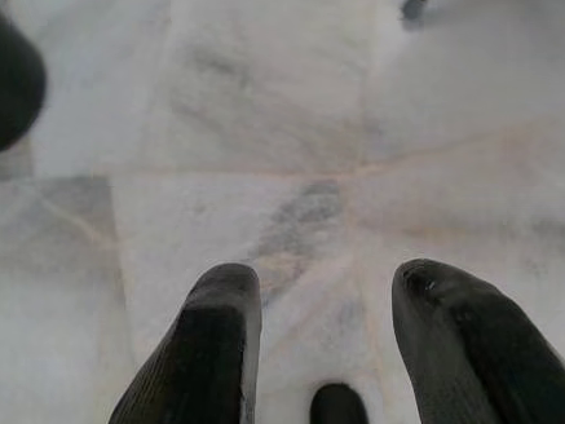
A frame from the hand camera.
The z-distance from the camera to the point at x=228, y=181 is 73.1 cm.
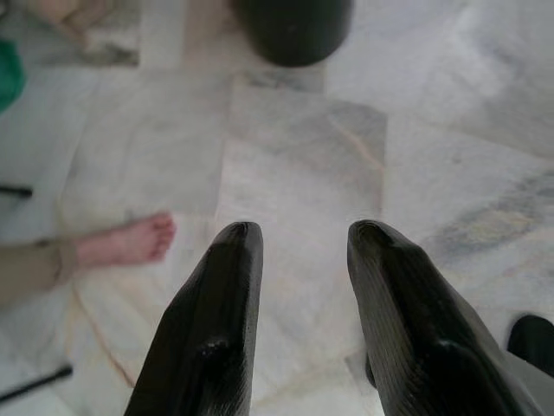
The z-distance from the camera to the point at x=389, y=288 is 6.7 cm.
